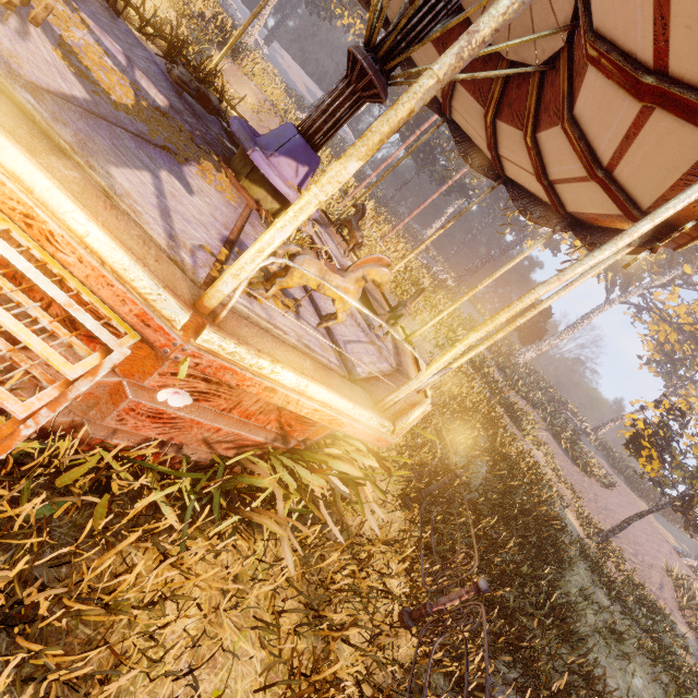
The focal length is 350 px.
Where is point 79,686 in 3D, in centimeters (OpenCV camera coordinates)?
(-154, 193, 200)

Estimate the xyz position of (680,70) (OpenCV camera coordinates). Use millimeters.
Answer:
(2404, -2024, 2535)

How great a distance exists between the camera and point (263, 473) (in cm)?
336

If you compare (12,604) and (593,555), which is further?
(593,555)

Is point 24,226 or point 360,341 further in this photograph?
point 360,341

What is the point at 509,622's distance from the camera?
576 centimetres

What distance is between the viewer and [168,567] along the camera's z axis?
9.16 ft

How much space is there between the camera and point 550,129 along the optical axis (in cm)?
455

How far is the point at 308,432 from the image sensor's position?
11.5ft

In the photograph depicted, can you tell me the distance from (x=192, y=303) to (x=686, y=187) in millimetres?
4452

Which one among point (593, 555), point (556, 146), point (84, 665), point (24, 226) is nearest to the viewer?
point (24, 226)

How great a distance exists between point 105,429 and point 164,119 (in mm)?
3323

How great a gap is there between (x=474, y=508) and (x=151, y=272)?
752 centimetres

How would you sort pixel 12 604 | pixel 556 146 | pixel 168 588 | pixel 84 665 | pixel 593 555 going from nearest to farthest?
pixel 12 604, pixel 84 665, pixel 168 588, pixel 556 146, pixel 593 555

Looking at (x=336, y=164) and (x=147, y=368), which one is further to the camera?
(x=147, y=368)

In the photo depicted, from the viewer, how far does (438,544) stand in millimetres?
5793

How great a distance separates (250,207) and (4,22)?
243 centimetres

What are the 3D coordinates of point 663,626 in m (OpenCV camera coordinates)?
(9.78, 8.62, 10.84)

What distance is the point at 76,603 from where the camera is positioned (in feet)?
6.79

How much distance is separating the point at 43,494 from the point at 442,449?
296 inches

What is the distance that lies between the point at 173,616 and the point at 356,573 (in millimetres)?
2300

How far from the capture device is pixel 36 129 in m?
1.87

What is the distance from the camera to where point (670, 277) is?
1287 inches
